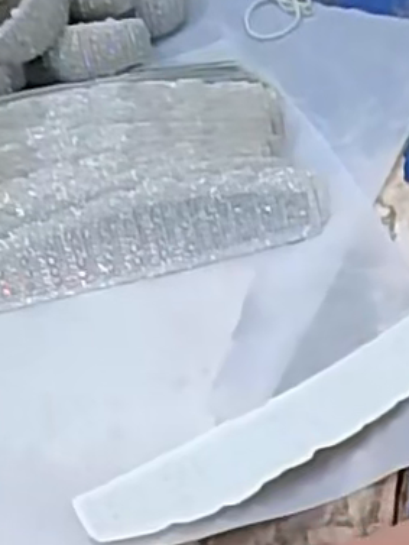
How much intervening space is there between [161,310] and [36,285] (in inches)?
2.15

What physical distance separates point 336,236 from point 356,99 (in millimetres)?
94

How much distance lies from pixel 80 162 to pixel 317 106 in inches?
5.04

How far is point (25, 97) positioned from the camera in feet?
1.428

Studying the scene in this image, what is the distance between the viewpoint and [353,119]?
44.1cm

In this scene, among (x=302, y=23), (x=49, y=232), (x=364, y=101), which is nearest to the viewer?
(x=49, y=232)

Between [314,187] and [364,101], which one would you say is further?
[364,101]

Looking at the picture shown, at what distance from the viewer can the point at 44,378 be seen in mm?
354

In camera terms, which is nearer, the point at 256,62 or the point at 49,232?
the point at 49,232

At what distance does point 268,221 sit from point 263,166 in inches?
0.95

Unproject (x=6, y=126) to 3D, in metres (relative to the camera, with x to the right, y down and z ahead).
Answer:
(-0.089, -0.065, 0.415)

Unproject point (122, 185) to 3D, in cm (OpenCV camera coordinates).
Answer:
(-3.5, -3.7, 39.1)

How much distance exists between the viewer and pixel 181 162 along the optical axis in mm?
392

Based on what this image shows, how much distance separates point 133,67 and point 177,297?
13.4 centimetres

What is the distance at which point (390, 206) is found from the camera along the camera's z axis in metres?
0.406

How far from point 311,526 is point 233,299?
0.108 meters

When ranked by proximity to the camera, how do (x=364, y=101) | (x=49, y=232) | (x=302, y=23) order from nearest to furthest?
(x=49, y=232) < (x=364, y=101) < (x=302, y=23)

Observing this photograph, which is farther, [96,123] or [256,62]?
[256,62]

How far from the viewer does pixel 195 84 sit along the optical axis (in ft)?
1.407

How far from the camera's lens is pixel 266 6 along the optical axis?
0.515 m

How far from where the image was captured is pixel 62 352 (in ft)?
1.189

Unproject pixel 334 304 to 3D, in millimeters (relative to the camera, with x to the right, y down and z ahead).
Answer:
(54, 13, 369)

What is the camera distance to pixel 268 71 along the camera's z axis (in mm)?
471
